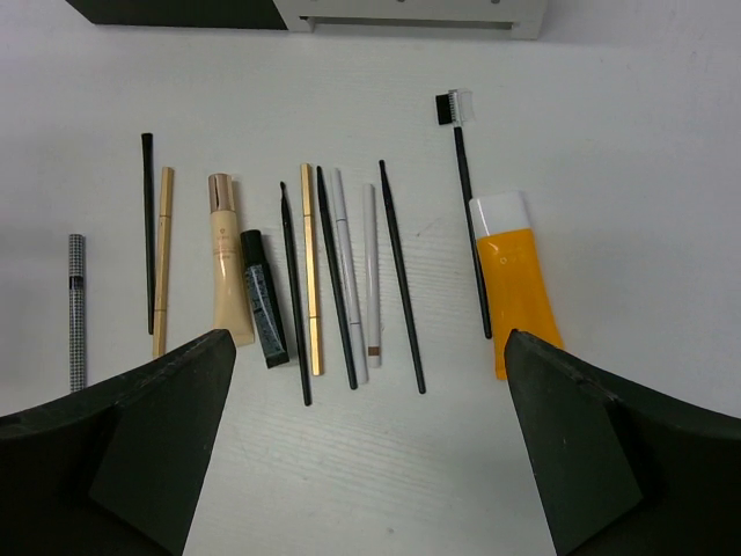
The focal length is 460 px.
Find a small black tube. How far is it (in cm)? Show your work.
Position in the image: (258, 277)
Endpoints: (247, 232), (278, 365)
Apparent size = sqrt((278 - 247)^2 + (365 - 232)^2) = 137 px
Real size ≈ 9.6 cm
Distance = focal length * real size / apparent size = 460 * 9.6 / 137 = 32.2 cm
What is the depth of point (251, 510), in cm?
31.0
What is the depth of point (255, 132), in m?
0.35
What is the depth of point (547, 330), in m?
0.28
